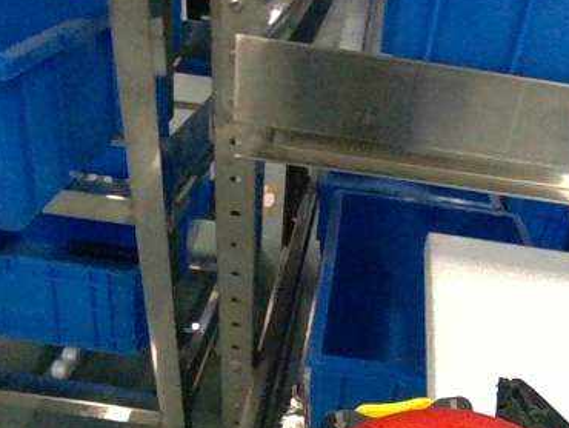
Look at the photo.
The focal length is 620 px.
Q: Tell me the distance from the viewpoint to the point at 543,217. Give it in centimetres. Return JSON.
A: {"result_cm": 114.7}
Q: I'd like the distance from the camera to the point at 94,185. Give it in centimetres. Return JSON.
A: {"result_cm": 72.7}
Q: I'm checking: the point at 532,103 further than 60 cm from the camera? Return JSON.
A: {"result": false}
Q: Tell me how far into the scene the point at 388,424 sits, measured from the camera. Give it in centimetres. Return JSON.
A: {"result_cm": 6.6}
